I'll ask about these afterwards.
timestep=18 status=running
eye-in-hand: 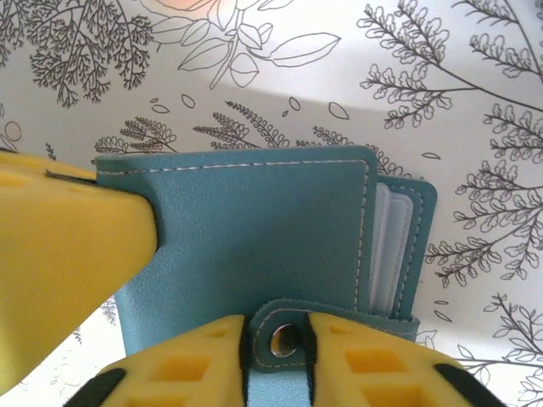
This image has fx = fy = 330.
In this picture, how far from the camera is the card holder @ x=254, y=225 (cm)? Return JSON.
{"estimate_cm": 8.4}

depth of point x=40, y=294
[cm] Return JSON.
{"estimate_cm": 5.5}

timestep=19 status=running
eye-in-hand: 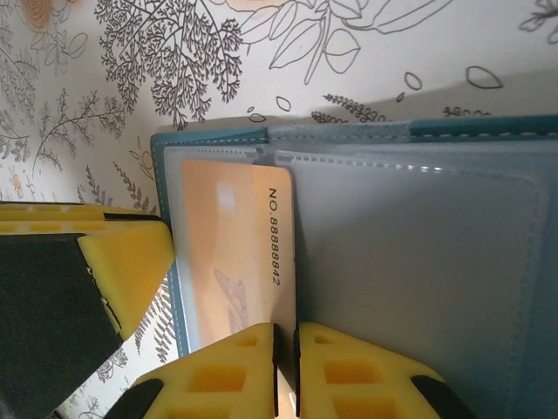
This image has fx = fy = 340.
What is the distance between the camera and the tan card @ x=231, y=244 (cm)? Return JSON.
{"estimate_cm": 10.3}

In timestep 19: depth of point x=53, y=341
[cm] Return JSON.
{"estimate_cm": 9.2}

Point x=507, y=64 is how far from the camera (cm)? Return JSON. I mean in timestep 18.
{"estimate_cm": 8.7}

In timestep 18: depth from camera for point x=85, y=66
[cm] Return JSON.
{"estimate_cm": 11.2}

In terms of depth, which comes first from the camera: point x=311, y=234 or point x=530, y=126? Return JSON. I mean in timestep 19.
{"estimate": "point x=530, y=126"}

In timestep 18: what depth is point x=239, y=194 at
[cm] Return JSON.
{"estimate_cm": 8.2}

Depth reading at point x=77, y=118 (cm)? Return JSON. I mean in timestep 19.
{"estimate_cm": 16.9}

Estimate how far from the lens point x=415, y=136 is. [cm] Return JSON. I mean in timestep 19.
{"estimate_cm": 7.1}

